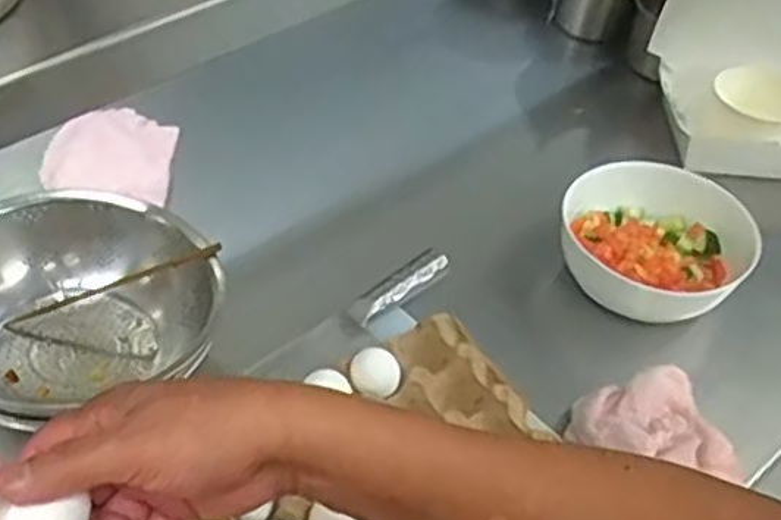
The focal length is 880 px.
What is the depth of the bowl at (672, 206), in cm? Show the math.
Edge pixels: (559, 240), (761, 240)
Physical span ≈ 20.8 cm
Apparent span = 761 - 559 = 202 px
Distance = focal length · physical span / apparent span = 880 · 20.8 / 202 = 90.6 cm
